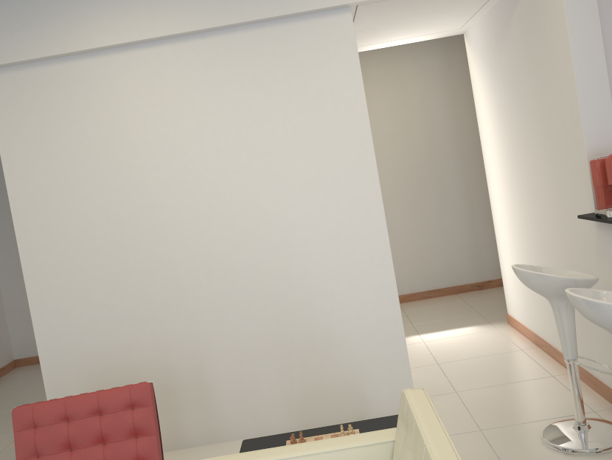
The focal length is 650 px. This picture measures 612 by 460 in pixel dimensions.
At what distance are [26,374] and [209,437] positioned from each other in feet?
13.0

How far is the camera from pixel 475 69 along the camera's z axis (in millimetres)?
5834

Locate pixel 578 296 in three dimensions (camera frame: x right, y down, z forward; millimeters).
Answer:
(1152, 280, 2767)

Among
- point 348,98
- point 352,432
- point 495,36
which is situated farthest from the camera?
point 495,36

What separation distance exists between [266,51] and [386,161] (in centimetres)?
370

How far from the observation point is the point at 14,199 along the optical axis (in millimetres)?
4424

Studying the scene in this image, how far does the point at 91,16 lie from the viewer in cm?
423

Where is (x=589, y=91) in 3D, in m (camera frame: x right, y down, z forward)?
(1.65, -0.81, 3.76)

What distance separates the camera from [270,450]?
241 centimetres

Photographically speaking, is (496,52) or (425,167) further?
(425,167)

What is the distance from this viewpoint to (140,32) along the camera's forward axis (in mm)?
4231

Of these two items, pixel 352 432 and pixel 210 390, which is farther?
pixel 210 390

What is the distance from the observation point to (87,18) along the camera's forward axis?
4227 millimetres

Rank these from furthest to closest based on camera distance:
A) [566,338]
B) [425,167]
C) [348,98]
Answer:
[425,167] > [348,98] > [566,338]

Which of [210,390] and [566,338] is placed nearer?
[566,338]

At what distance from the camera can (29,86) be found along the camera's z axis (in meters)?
4.36

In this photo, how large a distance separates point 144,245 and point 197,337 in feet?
2.38

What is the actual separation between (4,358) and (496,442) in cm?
616

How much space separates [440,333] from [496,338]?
0.63 m

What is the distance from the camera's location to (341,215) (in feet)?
14.4

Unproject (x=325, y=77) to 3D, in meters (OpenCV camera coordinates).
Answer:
(0.13, -1.02, 4.32)

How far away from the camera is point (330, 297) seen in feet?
14.6

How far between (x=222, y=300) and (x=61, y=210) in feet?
4.09
